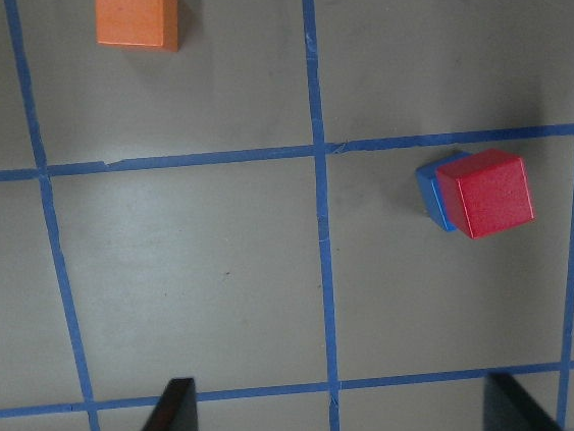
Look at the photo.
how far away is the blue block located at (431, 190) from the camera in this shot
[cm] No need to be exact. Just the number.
38
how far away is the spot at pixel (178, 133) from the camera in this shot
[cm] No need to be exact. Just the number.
42
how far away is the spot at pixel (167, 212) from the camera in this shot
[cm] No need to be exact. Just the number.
43
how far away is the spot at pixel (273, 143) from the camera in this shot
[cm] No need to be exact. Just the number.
42
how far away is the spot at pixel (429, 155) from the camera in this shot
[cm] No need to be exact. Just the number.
42
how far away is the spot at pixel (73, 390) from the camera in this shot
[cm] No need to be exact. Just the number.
48
